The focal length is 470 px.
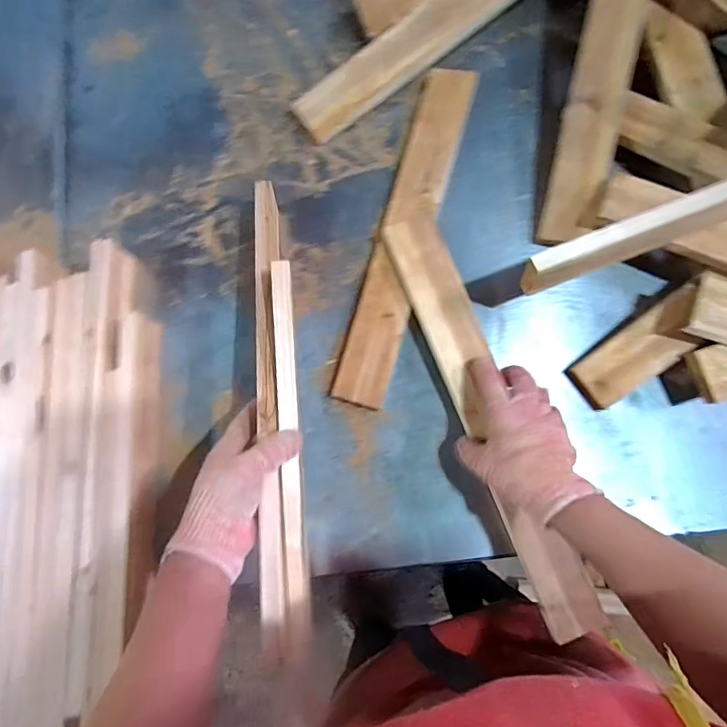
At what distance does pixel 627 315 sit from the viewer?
0.588m

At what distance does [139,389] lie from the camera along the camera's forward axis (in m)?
0.524

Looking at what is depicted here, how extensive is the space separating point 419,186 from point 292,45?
0.289 meters

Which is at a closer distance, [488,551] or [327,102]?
[488,551]

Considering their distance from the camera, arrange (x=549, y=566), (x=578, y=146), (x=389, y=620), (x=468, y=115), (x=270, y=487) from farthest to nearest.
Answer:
(x=389, y=620)
(x=468, y=115)
(x=578, y=146)
(x=549, y=566)
(x=270, y=487)

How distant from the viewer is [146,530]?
1.675ft

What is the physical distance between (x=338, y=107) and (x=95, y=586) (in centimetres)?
62.9

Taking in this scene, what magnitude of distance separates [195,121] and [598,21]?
52.7 centimetres

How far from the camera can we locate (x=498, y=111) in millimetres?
634

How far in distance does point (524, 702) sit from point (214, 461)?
1.038 feet

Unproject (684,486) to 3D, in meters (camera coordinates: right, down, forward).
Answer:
(0.382, 0.147, 0.558)

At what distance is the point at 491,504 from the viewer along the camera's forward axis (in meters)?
0.534

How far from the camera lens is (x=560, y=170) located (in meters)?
0.578

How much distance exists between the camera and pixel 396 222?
22.76 inches

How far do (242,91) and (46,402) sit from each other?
0.473 m

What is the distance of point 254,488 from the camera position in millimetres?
422

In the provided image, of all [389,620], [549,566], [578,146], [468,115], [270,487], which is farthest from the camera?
[389,620]

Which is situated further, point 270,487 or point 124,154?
point 124,154

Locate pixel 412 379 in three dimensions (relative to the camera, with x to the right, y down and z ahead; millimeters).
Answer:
(59, 20, 564)

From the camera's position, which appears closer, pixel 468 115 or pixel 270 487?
pixel 270 487

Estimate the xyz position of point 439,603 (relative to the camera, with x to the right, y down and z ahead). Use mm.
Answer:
(194, 614, 1198)

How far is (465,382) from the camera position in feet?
1.745

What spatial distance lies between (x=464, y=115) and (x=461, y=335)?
0.312 meters
